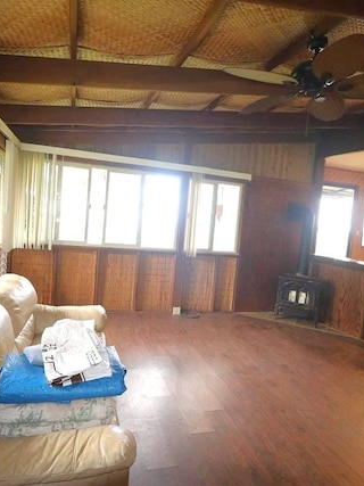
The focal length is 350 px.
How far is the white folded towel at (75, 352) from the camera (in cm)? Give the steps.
Endpoints: (41, 354), (108, 355)
True size: about 29.8 cm
Apparent size = sqrt((108 - 41)^2 + (355 - 354)^2) = 67 px
Distance from the camera = focal length * true size / apparent size = 350 * 29.8 / 67 = 155.7 cm
